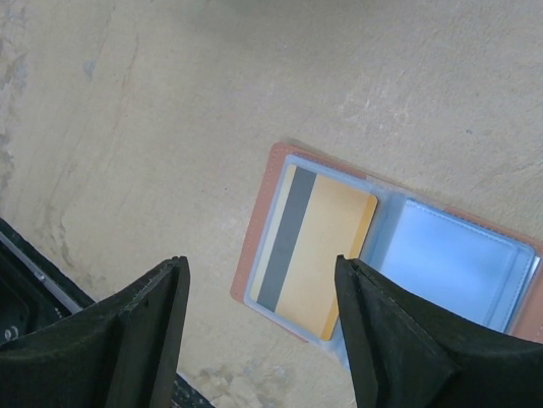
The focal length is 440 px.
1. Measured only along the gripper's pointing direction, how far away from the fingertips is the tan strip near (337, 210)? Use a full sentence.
Measured along the approach axis, the fingertips are short of the tan strip near (337, 210) by 63 millimetres.
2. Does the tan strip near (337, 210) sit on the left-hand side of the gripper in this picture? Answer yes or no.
no
